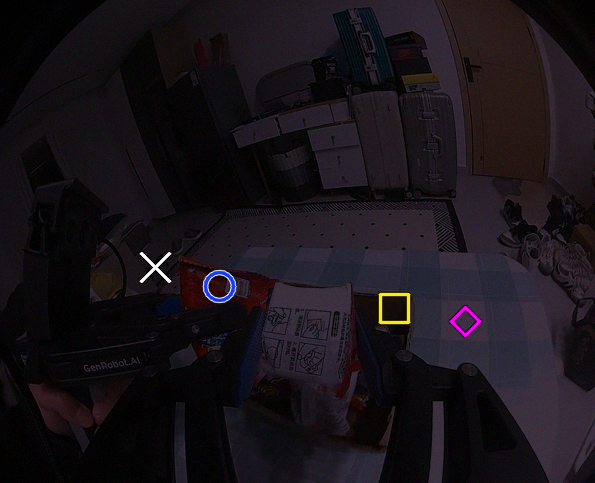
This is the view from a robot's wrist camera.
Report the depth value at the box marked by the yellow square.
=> 9.4 in
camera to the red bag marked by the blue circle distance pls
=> 5.8 in
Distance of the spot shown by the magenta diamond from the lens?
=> 10.8 in
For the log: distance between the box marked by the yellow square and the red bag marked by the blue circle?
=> 7.3 in
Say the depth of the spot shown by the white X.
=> 65.4 in
